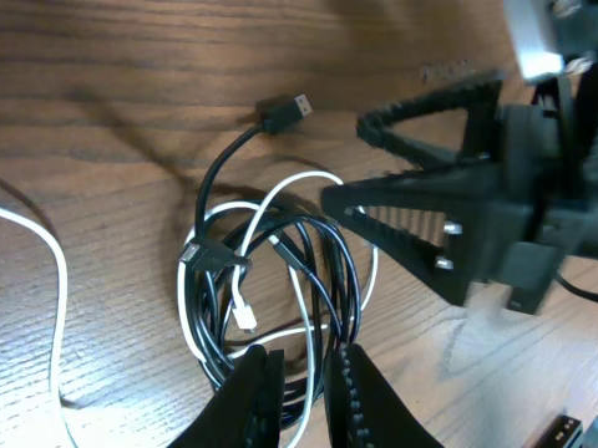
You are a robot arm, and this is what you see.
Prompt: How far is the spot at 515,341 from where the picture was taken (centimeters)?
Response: Somewhere near 43.4 centimeters.

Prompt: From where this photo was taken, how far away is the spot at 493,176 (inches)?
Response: Looks like 5.6 inches.

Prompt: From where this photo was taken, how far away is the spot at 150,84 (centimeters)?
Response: Somewhere near 20.9 centimeters.

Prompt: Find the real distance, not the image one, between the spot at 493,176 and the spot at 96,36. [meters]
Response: About 0.189 meters, straight-line.

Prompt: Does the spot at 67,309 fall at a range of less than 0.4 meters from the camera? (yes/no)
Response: Yes.

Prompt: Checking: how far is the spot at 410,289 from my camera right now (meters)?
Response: The depth is 0.330 meters.

